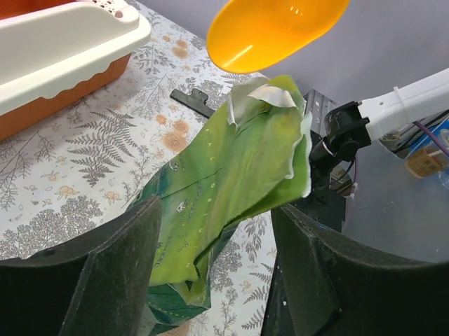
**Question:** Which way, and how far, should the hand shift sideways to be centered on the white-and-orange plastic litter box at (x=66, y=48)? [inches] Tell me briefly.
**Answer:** Maybe 7.6 inches to the left.

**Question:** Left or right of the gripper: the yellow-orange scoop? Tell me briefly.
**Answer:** Right, judging by the image.

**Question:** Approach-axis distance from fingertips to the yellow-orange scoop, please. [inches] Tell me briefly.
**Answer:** Roughly 5.3 inches ahead of the tips.

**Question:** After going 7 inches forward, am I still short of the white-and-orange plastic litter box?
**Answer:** yes

